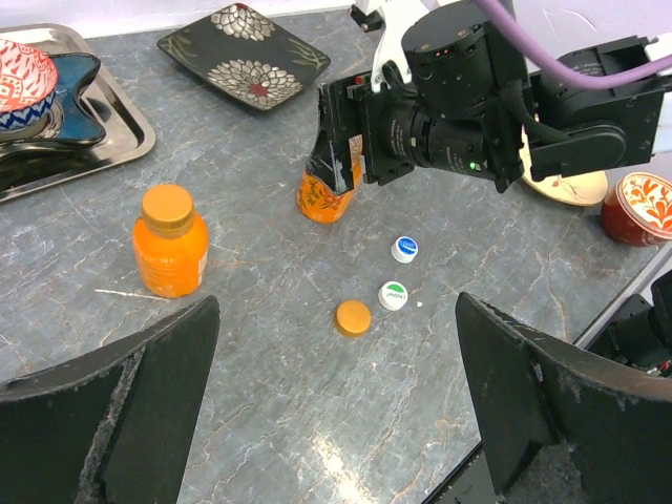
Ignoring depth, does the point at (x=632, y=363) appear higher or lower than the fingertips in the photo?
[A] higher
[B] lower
B
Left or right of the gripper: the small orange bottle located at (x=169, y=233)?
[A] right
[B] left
B
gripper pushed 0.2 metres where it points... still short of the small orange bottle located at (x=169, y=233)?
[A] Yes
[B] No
B
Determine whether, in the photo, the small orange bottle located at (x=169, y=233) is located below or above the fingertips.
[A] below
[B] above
B
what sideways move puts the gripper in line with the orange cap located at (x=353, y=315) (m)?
right by 0.014 metres
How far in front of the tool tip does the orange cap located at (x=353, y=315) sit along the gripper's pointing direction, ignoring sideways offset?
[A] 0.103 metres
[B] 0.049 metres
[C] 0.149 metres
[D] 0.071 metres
C
